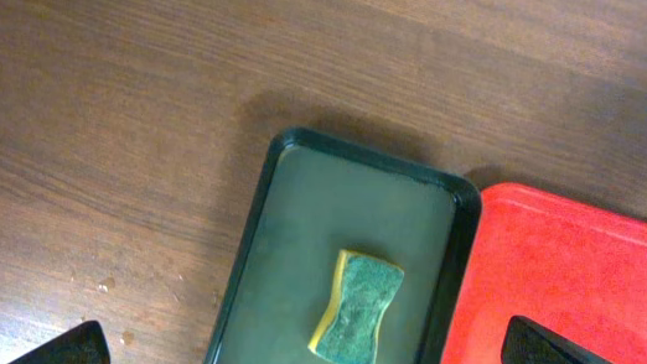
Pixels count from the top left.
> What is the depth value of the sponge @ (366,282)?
about 0.344 metres
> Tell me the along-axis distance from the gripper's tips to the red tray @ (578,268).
about 0.244 metres
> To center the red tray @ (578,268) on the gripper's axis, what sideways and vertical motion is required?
right 0.259 metres; down 0.156 metres
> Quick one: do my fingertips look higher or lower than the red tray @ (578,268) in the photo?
lower
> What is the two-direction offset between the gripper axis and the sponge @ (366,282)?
right 0.050 metres; down 0.144 metres
